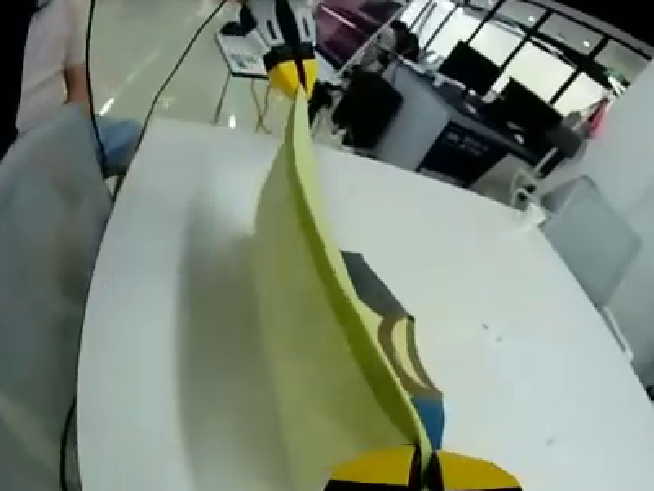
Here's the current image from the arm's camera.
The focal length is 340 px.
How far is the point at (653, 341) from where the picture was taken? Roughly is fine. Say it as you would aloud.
sixty inches
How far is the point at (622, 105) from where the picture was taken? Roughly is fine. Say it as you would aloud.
seventy inches
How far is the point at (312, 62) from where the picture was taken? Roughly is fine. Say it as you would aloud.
fourteen inches
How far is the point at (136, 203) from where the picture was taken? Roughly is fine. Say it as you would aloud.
seventeen inches
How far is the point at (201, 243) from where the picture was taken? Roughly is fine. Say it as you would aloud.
seventeen inches
